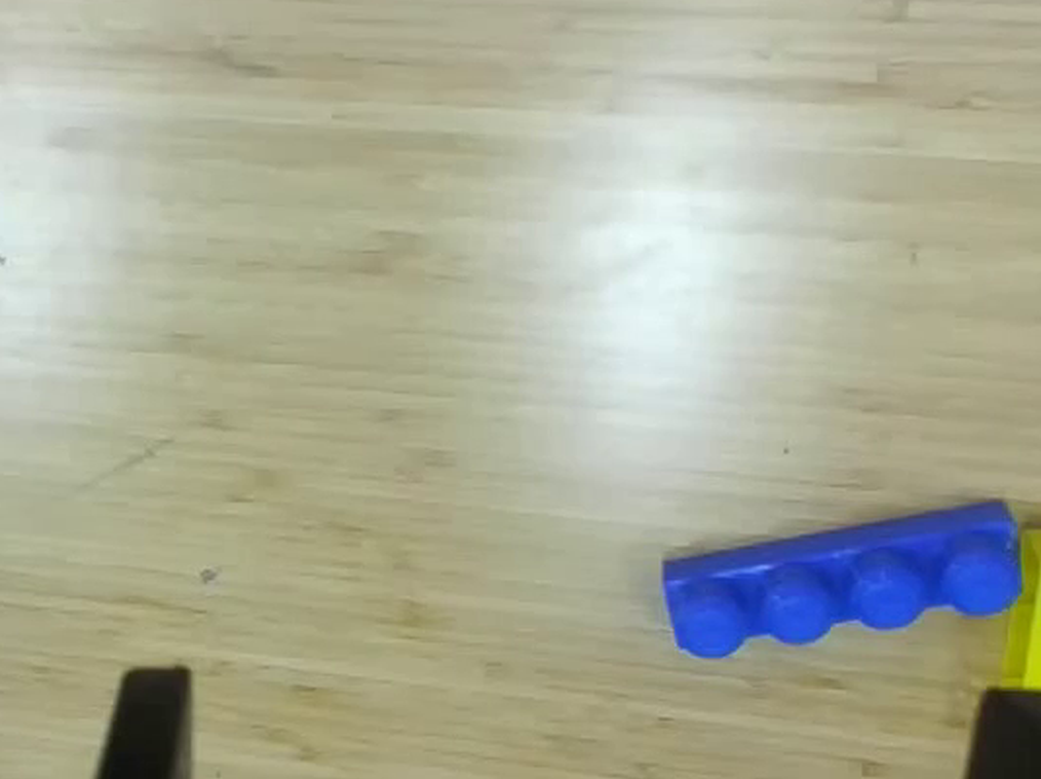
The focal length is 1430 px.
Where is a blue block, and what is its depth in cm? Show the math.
Location: (882, 571)
Endpoints: (669, 610), (1019, 552)
Apparent size = sqrt((1019 - 669)^2 + (610 - 552)^2) = 355 px
Physical size ≈ 12.6 cm
Distance from the camera = focal length * physical size / apparent size = 1430 * 12.6 / 355 = 50.8 cm
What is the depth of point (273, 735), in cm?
66.7
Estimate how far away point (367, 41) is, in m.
0.52
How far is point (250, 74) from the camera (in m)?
0.54
